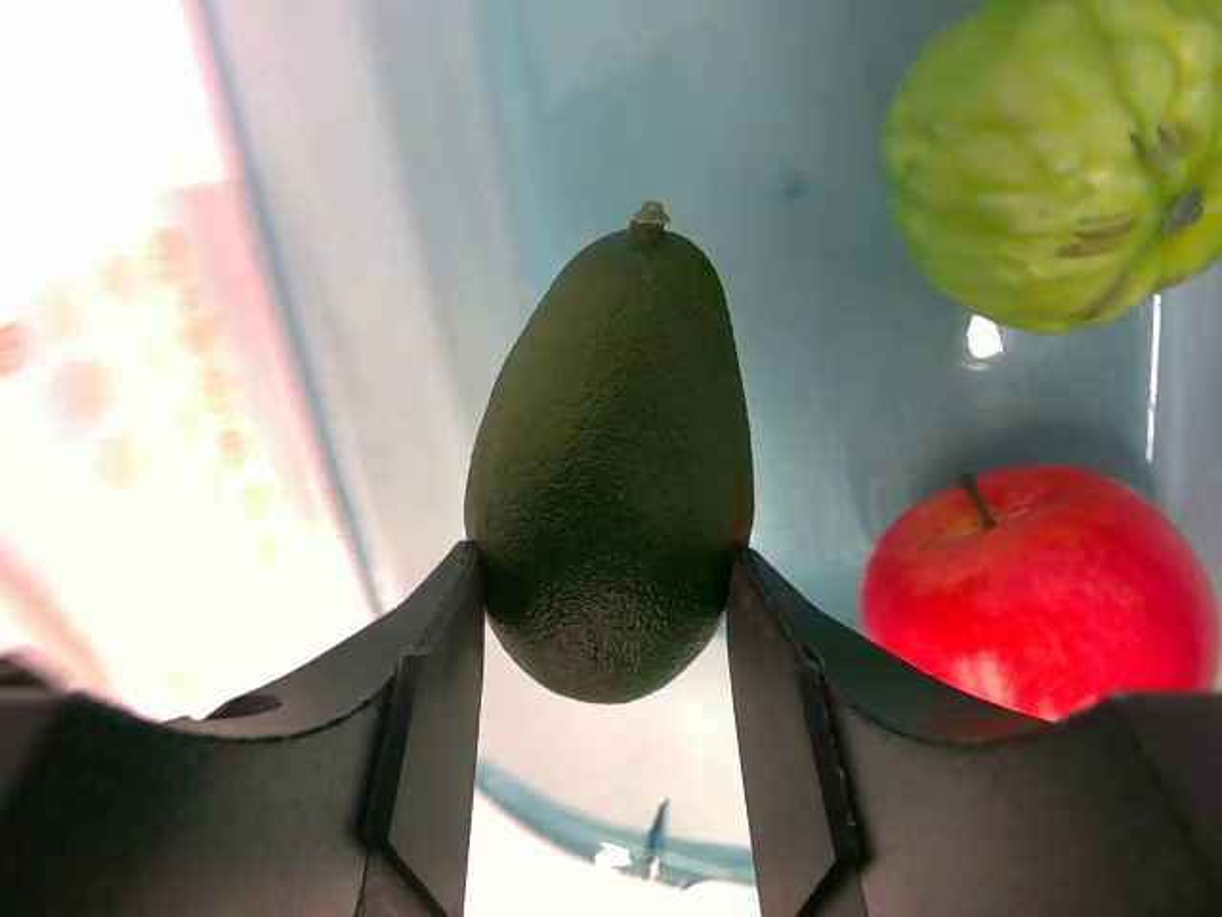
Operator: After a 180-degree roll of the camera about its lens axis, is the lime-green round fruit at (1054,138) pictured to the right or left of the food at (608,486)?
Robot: left
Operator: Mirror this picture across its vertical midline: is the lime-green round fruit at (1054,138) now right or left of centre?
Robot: left
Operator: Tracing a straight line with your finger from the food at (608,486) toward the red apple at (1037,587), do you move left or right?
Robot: right
